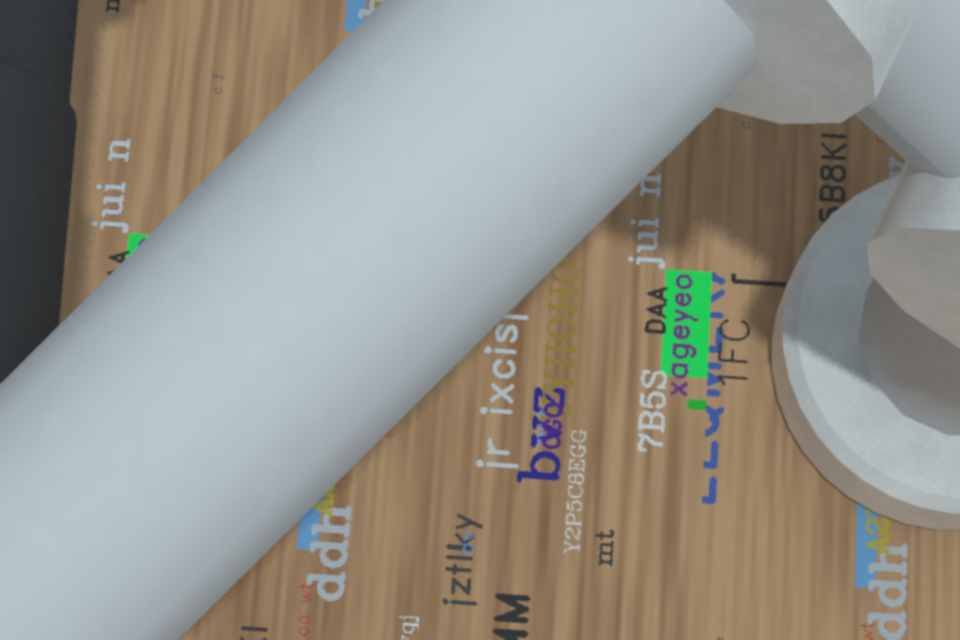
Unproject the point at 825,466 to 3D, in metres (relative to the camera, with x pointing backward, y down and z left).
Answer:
(-0.695, 0.045, -0.106)

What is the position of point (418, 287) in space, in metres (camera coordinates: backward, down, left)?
(-0.440, -0.006, 0.012)

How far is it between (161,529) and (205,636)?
261 millimetres

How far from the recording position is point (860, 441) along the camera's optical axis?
0.676m

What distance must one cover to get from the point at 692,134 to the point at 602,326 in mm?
72

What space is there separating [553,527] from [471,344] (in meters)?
0.252

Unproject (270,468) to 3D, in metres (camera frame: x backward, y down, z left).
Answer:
(-0.446, 0.029, 0.041)

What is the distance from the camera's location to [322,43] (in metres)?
0.747

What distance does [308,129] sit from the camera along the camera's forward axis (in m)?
0.444

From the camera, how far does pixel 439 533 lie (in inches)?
27.71

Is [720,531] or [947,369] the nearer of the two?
[947,369]

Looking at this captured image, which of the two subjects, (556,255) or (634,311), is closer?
(556,255)

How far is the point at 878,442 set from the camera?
67.6cm

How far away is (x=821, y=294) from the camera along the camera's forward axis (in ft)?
2.257

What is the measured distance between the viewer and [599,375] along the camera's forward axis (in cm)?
71.7

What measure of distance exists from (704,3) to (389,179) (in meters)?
0.070

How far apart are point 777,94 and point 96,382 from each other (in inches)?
5.95

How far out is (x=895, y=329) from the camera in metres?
0.637

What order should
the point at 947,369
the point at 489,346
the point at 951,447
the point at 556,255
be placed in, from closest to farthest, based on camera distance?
1. the point at 556,255
2. the point at 947,369
3. the point at 951,447
4. the point at 489,346

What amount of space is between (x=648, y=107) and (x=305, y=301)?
0.077 m

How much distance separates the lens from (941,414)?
2.166ft

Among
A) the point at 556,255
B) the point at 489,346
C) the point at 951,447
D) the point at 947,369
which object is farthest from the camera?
the point at 489,346
